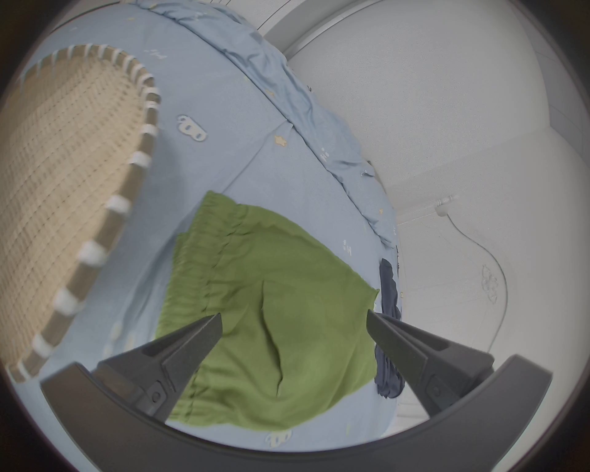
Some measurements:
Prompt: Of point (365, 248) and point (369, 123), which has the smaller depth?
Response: point (365, 248)

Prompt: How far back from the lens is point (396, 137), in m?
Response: 1.134 m

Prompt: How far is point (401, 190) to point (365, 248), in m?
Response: 1.299 m

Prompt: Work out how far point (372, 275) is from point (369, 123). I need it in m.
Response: 1.304 m

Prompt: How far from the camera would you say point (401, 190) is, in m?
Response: 1.391 m

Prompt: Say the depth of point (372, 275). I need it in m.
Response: 0.517 m

